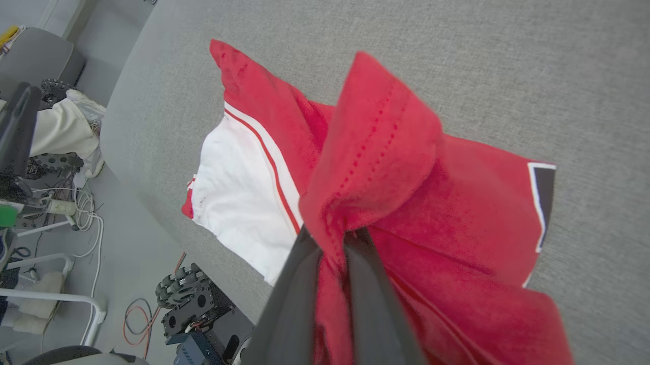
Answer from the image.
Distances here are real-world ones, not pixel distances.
The estimated distance from point (543, 123) to point (512, 262) is 8.0 centimetres.
From the camera's viewpoint, the closer of point (240, 40) and point (512, 262) is point (512, 262).
Of point (186, 12) and point (543, 123), the camera is farther from point (186, 12).
The distance between the lens and point (285, 56) is 24.2 centimetres.
Point (500, 141) appears at a camera distance of 14.6 centimetres.
